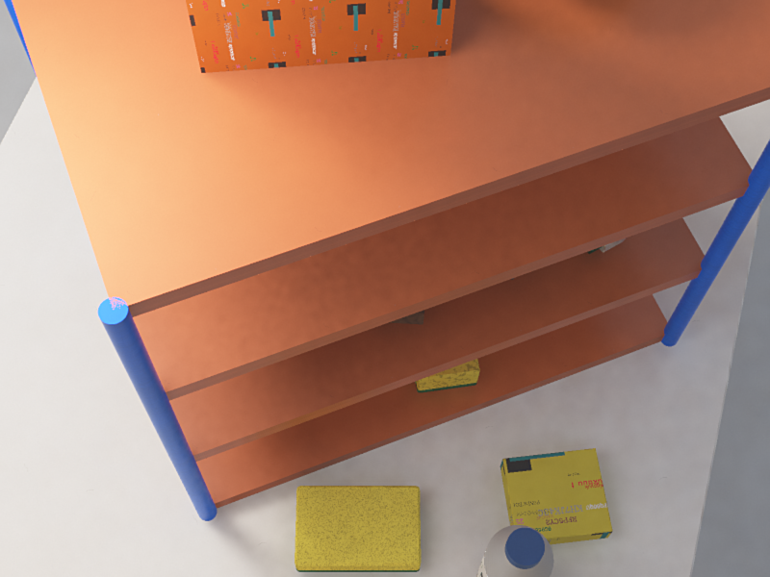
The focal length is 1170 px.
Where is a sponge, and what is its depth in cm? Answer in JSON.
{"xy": [357, 529], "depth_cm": 102.7}
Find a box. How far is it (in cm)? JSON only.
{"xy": [557, 495], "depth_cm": 104.4}
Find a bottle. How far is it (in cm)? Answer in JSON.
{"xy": [517, 554], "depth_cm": 91.1}
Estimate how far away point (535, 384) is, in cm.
110.3
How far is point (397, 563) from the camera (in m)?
1.01
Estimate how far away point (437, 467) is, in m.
1.08
